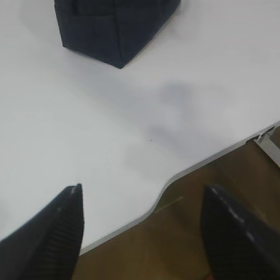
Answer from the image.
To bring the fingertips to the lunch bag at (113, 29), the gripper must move 4 cm to the left, 7 cm up and 33 cm forward.
